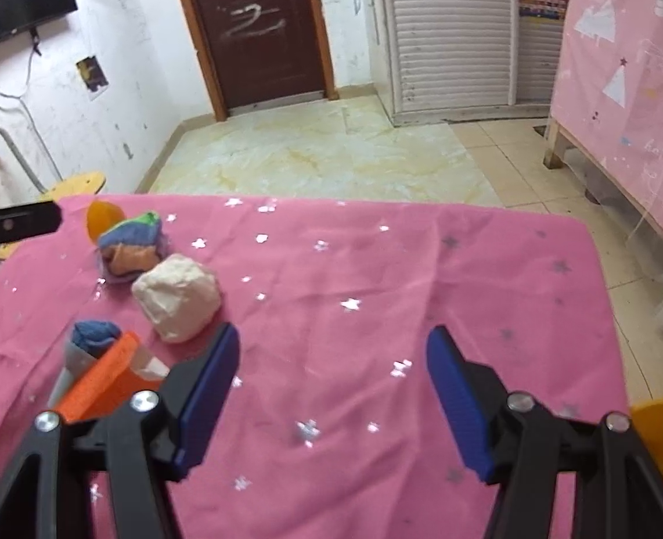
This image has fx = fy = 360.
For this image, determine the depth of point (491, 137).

It's 167.9 centimeters away.

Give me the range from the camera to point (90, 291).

24.0 centimeters.

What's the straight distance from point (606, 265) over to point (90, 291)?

roughly 142.0 centimeters

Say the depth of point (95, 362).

About 17.0 centimeters.

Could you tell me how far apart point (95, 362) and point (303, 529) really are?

approx 14.4 centimeters

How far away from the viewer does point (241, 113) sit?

It's 237.1 centimeters away.

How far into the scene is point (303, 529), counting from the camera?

Estimated at 12.3 centimeters.

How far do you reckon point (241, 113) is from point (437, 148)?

Best guess: 148.2 centimeters.

